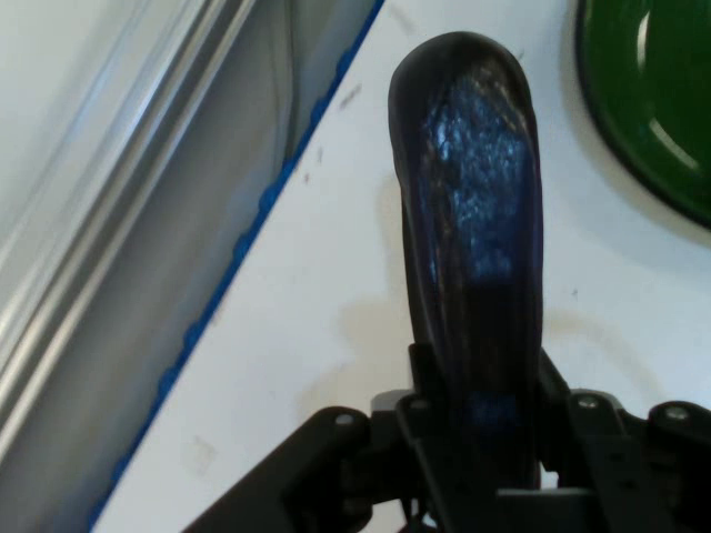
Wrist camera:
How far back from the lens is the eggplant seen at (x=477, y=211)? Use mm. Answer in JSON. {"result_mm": 155}
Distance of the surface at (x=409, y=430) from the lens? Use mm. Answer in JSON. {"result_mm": 127}
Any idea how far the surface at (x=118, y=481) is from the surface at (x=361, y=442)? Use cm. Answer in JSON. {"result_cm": 35}
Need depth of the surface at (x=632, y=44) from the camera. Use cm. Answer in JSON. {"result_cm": 35}
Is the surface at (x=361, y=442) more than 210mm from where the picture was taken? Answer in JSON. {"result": false}
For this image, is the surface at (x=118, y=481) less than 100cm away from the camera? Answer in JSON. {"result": true}
